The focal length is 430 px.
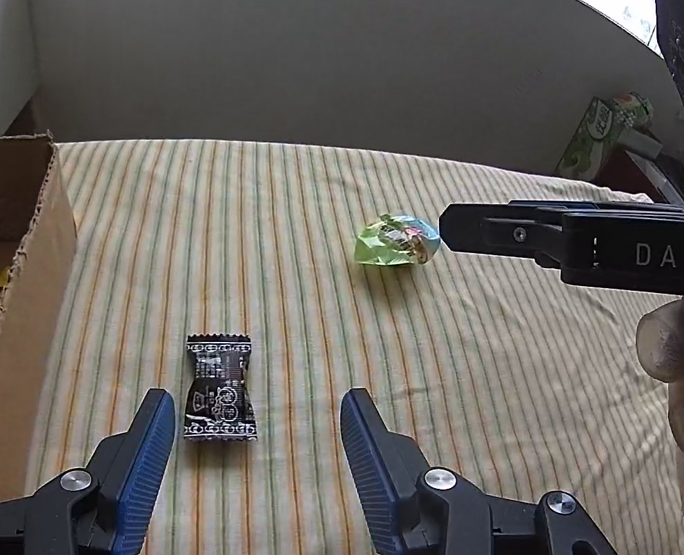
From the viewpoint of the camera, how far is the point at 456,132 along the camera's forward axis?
813 millimetres

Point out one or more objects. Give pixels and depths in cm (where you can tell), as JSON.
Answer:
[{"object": "green carton", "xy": [604, 127], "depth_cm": 78.1}, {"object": "cardboard box", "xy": [27, 272], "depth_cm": 11.6}, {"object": "striped cloth", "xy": [335, 451]}, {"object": "small black candy wrapper", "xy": [220, 389], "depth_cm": 15.9}]

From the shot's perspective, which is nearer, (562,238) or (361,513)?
(562,238)

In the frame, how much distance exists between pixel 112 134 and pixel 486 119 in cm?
72.6

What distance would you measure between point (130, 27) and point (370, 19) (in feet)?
1.25

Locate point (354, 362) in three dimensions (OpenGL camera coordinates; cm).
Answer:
(0.6, -3.9, -19.4)

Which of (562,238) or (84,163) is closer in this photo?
(562,238)

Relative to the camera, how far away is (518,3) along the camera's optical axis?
609 millimetres

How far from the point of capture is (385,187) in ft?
0.95

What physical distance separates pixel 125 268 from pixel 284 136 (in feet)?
1.98

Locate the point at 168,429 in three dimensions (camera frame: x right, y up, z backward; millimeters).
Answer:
(-45, -41, -102)

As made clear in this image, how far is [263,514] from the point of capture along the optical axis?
138 millimetres

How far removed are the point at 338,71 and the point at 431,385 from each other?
0.62m

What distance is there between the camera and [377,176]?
0.966 ft

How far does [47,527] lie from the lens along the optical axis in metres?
0.05

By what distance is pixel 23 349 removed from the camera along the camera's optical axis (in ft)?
0.38

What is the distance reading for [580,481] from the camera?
0.587ft

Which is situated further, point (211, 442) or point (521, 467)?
point (521, 467)
